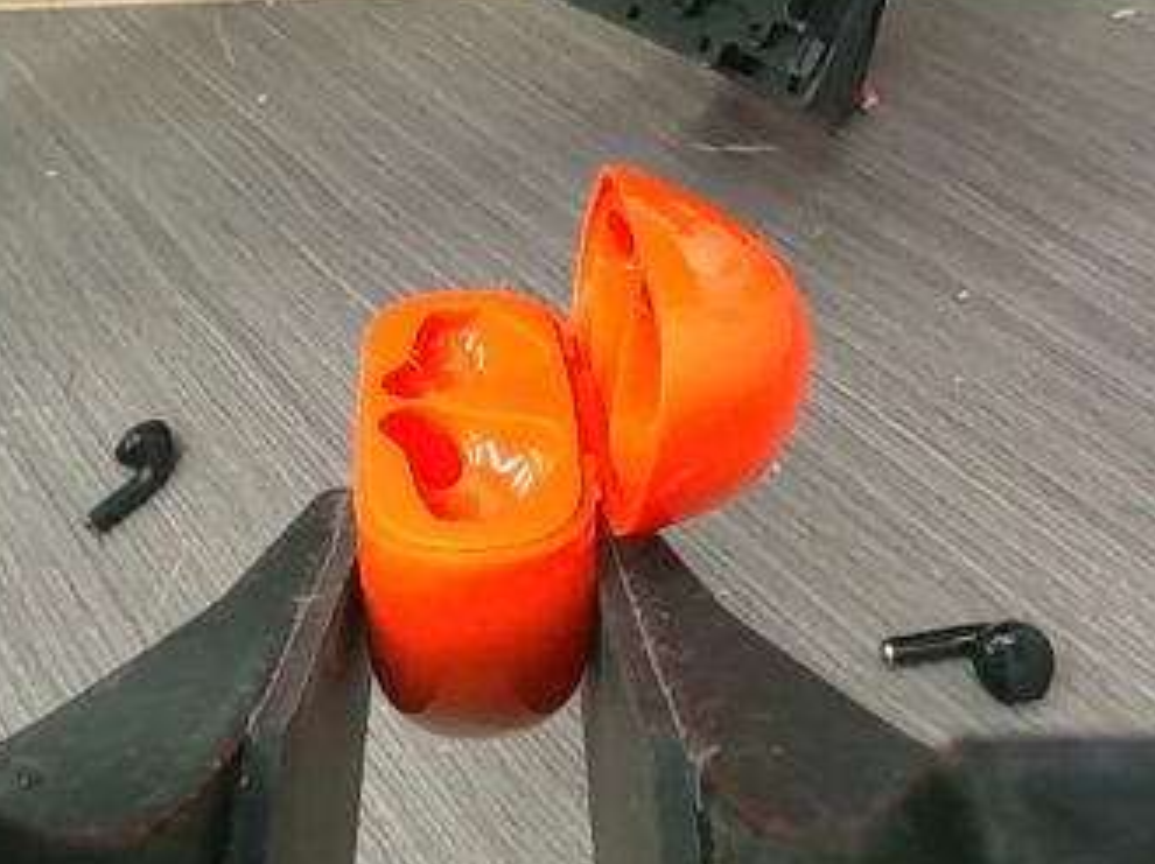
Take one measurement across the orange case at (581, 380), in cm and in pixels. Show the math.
Actual size ≈ 4.7 cm
Endpoints: (368, 631), (722, 215)
Size in pixels = √((722 − 368)² + (631 − 215)²) = 546 px
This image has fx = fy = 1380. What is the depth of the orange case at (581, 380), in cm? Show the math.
Distance = focal length × actual size ÷ size in pixels = 1380 × 4.7 ÷ 546 = 11.9 cm
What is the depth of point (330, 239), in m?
0.40
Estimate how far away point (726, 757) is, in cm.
7.8
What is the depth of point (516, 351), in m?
0.13
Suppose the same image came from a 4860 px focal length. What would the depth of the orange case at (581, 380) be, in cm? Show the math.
Distance = focal length × actual size ÷ size in pixels = 4860 × 4.7 ÷ 546 = 41.8 cm
